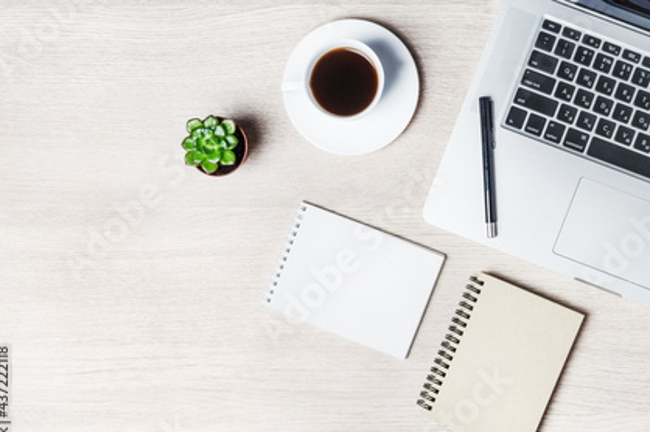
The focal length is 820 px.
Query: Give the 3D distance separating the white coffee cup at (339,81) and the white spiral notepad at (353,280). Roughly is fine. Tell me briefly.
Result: 0.19 m or so.
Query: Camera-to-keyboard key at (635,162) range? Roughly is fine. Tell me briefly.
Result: 0.75 m.
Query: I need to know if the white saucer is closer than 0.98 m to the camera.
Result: Yes.
